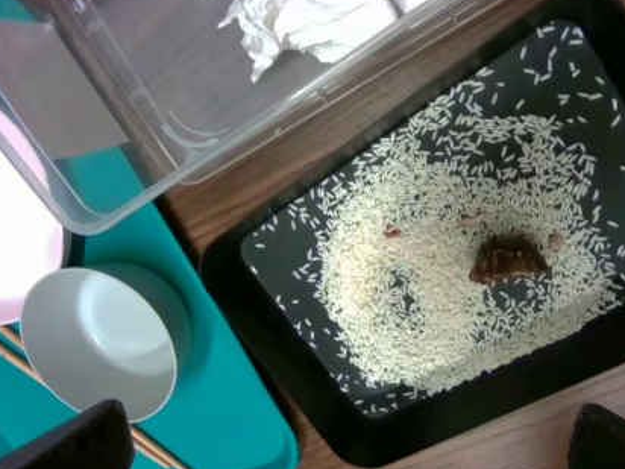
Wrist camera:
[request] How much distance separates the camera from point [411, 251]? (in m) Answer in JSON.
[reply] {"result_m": 0.310}
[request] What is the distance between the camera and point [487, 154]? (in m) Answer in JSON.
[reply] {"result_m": 0.280}
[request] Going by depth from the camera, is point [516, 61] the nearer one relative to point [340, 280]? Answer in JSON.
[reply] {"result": true}
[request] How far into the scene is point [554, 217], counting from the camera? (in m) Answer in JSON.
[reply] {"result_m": 0.280}
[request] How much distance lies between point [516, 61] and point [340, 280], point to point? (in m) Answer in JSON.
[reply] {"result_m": 0.169}
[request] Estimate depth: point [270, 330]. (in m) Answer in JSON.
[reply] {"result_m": 0.345}
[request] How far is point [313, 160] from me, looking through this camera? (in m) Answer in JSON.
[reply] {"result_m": 0.314}
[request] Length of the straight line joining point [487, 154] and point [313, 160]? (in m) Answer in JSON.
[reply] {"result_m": 0.106}
